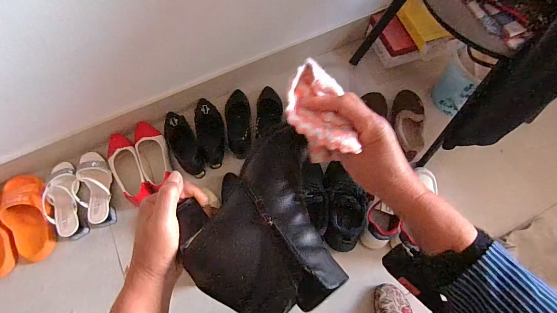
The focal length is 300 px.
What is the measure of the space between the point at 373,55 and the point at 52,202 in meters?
1.095

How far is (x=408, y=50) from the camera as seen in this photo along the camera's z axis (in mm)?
983

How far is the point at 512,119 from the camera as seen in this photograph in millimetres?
640

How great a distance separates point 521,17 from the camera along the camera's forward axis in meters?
0.493

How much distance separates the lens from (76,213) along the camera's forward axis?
0.801 metres

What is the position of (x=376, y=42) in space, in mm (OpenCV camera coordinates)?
(338, -392, 1029)

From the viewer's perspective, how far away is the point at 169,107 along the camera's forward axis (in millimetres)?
995

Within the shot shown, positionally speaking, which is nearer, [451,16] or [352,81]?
[451,16]

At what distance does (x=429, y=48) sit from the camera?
0.940 metres

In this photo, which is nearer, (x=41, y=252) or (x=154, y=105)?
(x=41, y=252)

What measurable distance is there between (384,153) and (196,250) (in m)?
0.215

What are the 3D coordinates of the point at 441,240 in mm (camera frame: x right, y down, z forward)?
(156, 81, 286)

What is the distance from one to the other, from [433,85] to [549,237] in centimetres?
52.0

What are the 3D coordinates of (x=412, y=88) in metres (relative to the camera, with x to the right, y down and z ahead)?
(0.454, -0.232, 1.012)

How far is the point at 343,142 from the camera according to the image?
30.1 centimetres

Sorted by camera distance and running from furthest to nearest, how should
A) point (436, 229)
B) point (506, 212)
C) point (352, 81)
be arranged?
point (352, 81) > point (506, 212) > point (436, 229)

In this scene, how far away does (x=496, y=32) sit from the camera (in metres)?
0.515

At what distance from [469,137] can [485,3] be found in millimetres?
305

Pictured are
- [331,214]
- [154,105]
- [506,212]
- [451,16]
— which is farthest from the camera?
[154,105]

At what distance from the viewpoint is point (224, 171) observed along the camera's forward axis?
0.882m

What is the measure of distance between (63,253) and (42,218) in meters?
0.113

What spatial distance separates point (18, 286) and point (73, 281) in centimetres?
12.6
